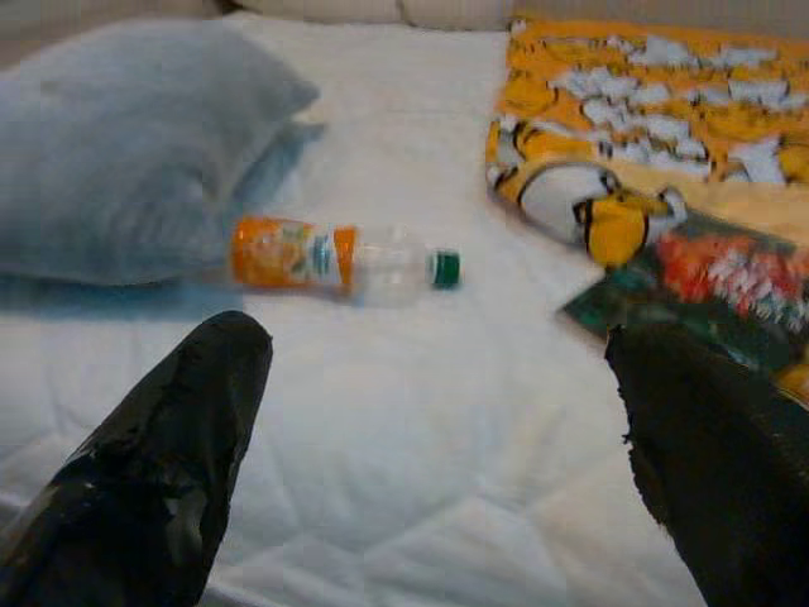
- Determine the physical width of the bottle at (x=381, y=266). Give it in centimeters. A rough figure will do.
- 5 cm.
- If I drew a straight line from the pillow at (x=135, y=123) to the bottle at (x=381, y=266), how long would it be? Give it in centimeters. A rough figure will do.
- 20 cm.
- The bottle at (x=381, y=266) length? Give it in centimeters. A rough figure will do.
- 18 cm.
